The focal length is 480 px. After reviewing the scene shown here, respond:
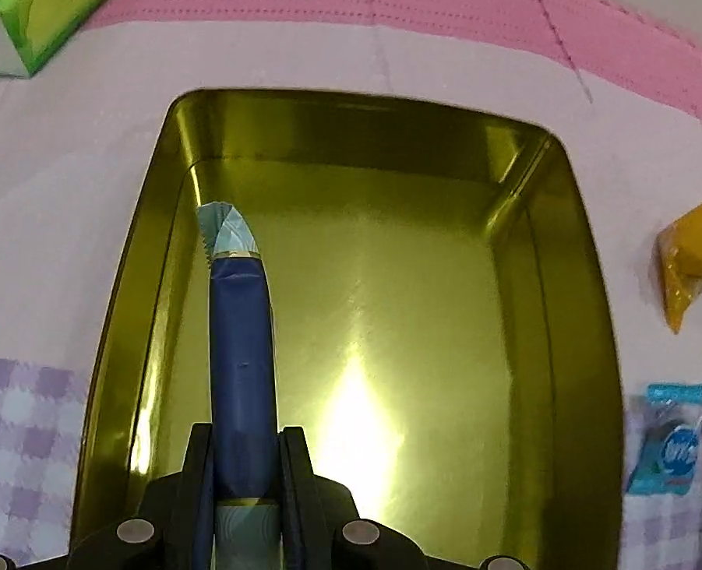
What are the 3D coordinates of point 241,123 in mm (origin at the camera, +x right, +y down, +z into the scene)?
(-47, -74, 205)

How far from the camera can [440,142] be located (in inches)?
8.59

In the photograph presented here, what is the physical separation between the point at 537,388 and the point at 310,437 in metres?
0.104

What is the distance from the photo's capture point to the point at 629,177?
0.272 metres

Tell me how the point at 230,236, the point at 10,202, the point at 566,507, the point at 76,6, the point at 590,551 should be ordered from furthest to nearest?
1. the point at 76,6
2. the point at 10,202
3. the point at 566,507
4. the point at 590,551
5. the point at 230,236

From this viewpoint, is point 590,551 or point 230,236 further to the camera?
point 590,551

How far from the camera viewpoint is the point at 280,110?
19.9 centimetres

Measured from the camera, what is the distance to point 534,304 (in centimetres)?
21.9

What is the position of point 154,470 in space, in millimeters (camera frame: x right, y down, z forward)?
(-73, 71, 162)

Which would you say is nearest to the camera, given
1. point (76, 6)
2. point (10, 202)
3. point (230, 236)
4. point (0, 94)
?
point (230, 236)

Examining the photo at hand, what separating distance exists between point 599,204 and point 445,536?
20.1cm

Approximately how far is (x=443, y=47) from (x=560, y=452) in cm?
25.7

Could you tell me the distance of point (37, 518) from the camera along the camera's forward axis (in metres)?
0.143

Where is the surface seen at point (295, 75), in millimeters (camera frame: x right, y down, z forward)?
(-28, -126, 266)

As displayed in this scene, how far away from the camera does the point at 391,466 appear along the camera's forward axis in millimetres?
179

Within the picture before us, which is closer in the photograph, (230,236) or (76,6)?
(230,236)

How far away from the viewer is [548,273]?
0.216 meters

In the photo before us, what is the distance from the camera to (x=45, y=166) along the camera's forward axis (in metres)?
0.217

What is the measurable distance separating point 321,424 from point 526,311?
4.32 inches

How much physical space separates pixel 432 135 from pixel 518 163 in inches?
1.85

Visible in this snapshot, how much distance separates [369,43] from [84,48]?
0.194 metres

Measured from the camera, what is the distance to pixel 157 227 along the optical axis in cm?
17.7

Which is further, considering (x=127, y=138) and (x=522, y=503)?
(x=127, y=138)
